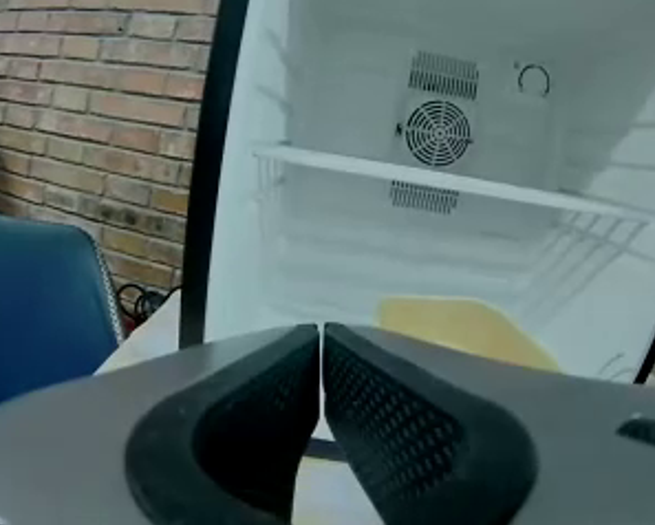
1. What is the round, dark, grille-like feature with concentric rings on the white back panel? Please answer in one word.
Vent
2. Depth-wise, how much farther is the brick wall @ 69,29 than point 323,193, in inches?
3.5
3. which one closer to camera, point 25,31 or point 495,162?
point 495,162
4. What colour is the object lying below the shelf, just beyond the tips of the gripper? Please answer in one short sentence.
The object is pale yellow.
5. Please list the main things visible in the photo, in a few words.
Open refrigerator, shelf, brick wall, chair, cables, yellow object, gripper
